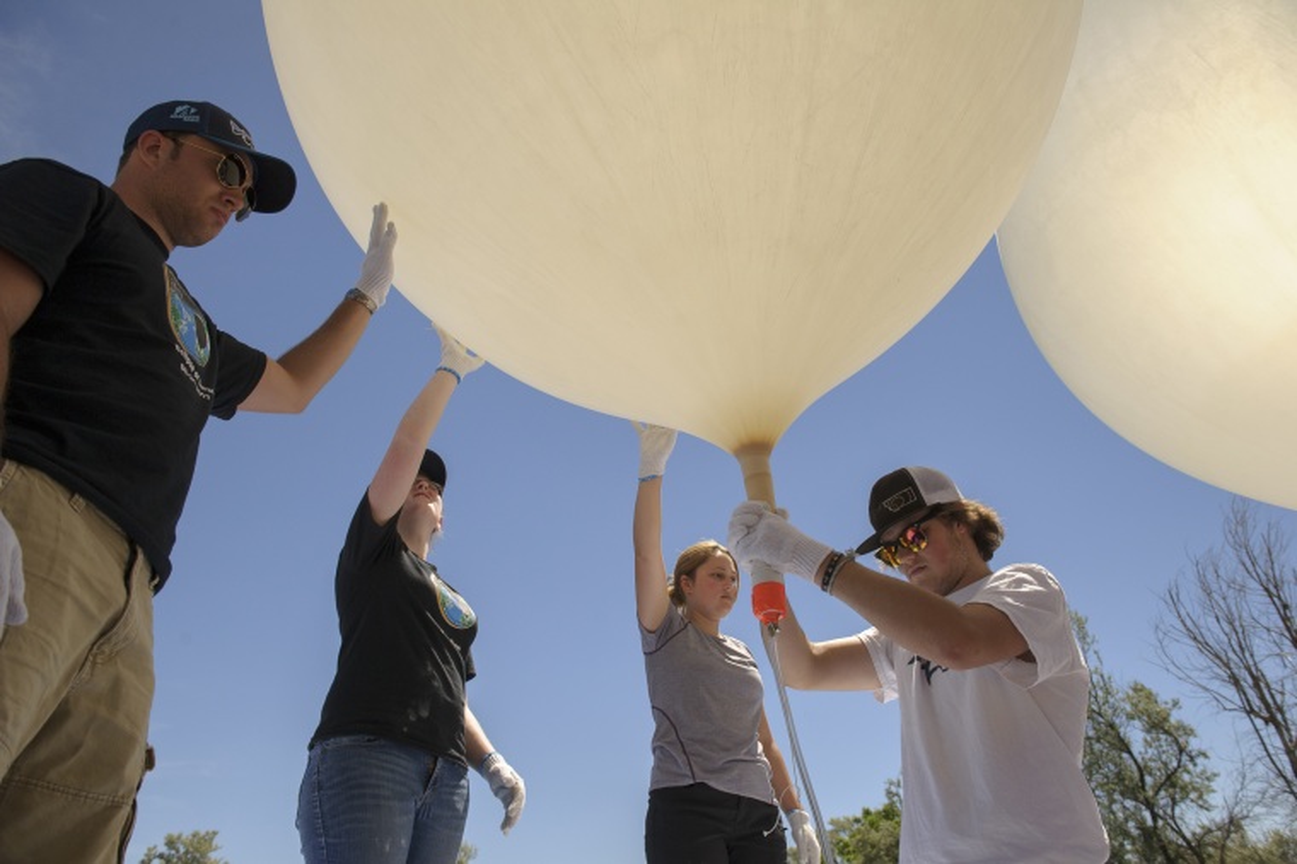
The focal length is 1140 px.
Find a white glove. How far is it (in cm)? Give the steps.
Position in the image: (378, 258)
Edge pixels: (372, 311), (384, 204)
Apparent size = √((384 - 372)² + (311 - 204)²) = 108 px
True size ≈ 17.3 cm
Distance from the camera = focal length · true size / apparent size = 1140 · 17.3 / 108 = 182.6 cm
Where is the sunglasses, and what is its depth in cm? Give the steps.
Position in the image: (229, 175)
Edge pixels: (171, 135), (255, 205)
Apparent size = √((255 - 171)² + (205 - 135)²) = 109 px
True size ≈ 15.0 cm
Distance from the camera = focal length · true size / apparent size = 1140 · 15.0 / 109 = 156.9 cm
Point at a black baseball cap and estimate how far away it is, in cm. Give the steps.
Position in the image: (227, 135)
Edge pixels: (154, 106), (296, 190)
Apparent size = √((296 - 154)² + (190 - 106)²) = 165 px
True size ≈ 22.7 cm
Distance from the camera = focal length · true size / apparent size = 1140 · 22.7 / 165 = 156.8 cm
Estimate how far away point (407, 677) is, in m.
1.950
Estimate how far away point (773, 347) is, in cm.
176.3
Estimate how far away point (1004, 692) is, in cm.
165.6
